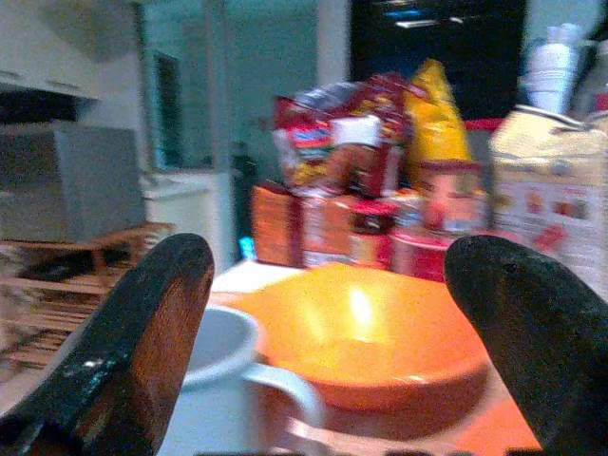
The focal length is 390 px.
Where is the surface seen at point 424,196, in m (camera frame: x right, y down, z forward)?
(0.144, -0.034, 0.454)

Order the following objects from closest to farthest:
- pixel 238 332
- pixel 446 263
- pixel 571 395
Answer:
pixel 571 395, pixel 446 263, pixel 238 332

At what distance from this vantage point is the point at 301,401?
169 millimetres

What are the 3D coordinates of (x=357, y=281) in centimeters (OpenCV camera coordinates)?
(5.2, 5.4, 36.5)

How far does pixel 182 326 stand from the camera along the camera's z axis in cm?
7.9

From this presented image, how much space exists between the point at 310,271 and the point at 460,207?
0.181 metres

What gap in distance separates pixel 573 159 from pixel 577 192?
0.112ft

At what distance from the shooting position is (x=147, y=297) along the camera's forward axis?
2.65 inches

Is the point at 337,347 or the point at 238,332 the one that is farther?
the point at 337,347

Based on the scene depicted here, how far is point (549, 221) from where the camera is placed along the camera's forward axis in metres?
0.412

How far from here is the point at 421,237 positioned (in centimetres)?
40.6

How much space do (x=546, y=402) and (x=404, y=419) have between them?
0.197m

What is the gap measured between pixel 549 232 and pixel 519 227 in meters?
0.036

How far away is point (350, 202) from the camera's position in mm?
529

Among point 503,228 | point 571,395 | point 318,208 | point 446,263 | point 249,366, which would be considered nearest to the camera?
point 571,395

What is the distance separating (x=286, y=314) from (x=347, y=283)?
71 mm

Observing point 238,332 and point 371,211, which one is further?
point 371,211

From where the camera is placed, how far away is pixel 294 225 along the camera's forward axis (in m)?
0.561

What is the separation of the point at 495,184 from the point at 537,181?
5.4 cm

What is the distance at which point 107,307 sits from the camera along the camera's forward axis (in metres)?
0.065

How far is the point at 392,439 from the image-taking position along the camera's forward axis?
22.7cm

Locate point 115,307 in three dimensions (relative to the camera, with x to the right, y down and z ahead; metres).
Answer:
(-0.032, 0.014, 0.065)
